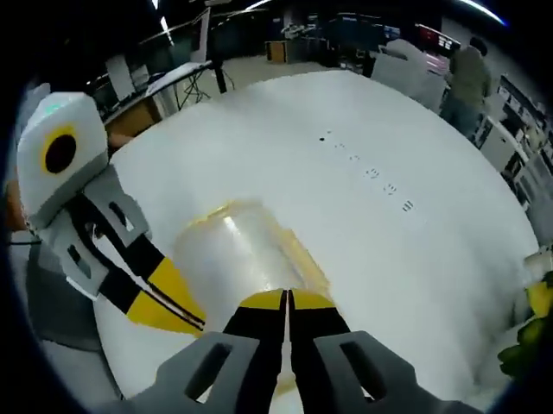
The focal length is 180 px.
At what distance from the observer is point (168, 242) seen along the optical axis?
0.792 feet

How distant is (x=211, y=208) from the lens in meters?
0.272

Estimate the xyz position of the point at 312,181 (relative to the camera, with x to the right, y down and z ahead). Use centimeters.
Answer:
(4.6, -4.6, 28.9)

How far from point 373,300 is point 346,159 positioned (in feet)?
0.803

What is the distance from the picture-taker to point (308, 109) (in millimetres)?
436

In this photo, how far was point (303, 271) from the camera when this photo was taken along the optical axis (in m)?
0.212

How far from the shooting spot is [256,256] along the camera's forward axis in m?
0.226

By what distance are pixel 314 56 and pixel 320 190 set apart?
558.8cm

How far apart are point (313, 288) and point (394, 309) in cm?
11.1

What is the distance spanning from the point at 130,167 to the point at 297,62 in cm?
561.0

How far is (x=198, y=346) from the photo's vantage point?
4.8 cm

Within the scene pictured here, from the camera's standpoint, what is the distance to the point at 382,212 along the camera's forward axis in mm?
249

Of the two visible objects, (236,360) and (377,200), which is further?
(377,200)

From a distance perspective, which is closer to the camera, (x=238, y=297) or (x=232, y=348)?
(x=232, y=348)

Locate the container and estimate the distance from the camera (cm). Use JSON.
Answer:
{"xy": [228, 249], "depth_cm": 23.3}

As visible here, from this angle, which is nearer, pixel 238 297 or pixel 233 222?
pixel 238 297

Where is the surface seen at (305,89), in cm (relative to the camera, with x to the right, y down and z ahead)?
(7.7, -42.7, 54.0)

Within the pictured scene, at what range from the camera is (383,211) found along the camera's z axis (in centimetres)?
25.0
